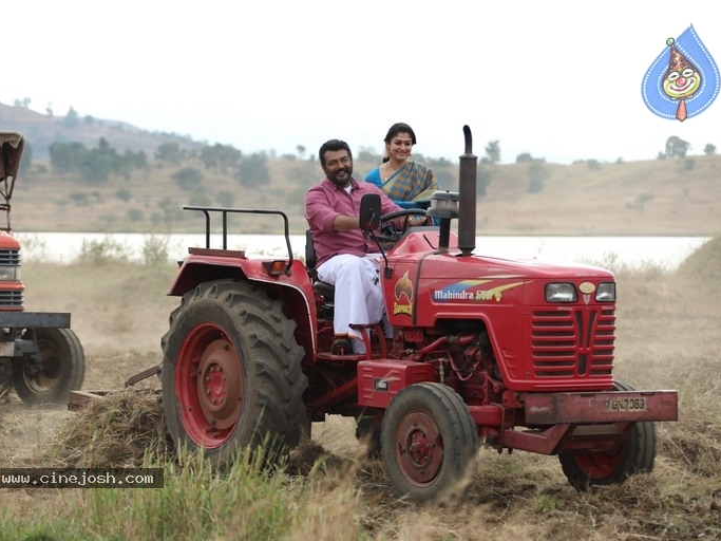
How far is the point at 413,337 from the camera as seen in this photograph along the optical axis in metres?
13.9

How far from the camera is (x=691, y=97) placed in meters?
27.1

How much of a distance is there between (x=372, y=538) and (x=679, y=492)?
2.66 metres

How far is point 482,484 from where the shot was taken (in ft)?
46.3

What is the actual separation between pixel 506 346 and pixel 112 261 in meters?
32.8

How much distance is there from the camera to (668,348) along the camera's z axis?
27.3 m

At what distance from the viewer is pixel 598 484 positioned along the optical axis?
45.1 ft

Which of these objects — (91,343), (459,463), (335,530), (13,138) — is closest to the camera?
(335,530)

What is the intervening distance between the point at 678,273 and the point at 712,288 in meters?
2.48

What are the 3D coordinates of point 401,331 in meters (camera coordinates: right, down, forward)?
(0.25, 0.36, 14.06)

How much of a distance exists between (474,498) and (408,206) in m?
3.31

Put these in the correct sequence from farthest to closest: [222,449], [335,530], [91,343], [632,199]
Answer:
[632,199], [91,343], [222,449], [335,530]

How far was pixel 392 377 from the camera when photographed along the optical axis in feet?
43.8

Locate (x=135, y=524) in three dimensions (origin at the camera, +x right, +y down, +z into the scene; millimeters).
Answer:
(-1007, 1137, 10542)

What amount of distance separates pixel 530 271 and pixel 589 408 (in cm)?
81

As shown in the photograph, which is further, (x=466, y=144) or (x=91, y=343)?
(x=91, y=343)

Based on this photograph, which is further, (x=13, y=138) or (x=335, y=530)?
(x=13, y=138)

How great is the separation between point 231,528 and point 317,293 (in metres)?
4.65

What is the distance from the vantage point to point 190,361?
15.4 m

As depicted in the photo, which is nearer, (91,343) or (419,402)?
(419,402)

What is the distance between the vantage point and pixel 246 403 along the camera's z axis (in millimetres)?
13897

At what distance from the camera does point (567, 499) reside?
13257 millimetres

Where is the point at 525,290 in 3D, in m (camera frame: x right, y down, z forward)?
(0.88, 0.10, 12.54)
